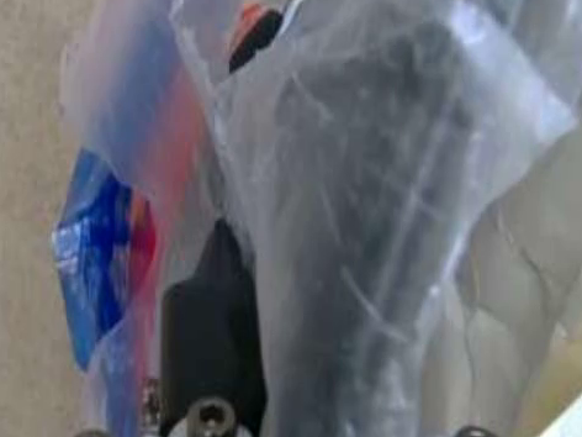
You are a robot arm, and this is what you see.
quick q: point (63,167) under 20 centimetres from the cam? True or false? False.
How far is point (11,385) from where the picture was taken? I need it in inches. Estimated at 14.2 inches.
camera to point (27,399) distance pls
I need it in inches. 14.3 inches from the camera.
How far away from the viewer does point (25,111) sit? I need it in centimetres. I'd estimate 38.6 centimetres.
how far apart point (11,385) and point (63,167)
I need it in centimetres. About 11.4 centimetres.
